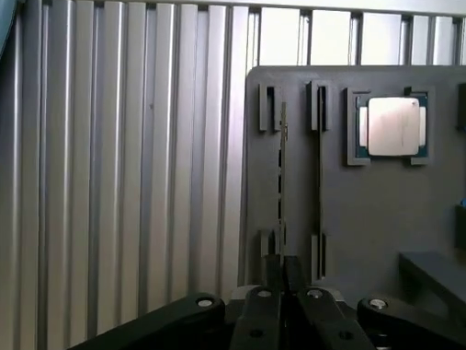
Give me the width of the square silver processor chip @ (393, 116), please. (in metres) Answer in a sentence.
A grasp on the square silver processor chip @ (393, 116) requires a jaw opening of about 0.039 metres.
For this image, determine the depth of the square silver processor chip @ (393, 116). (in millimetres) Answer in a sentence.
The distance from the camera to the square silver processor chip @ (393, 116) is 263 millimetres.
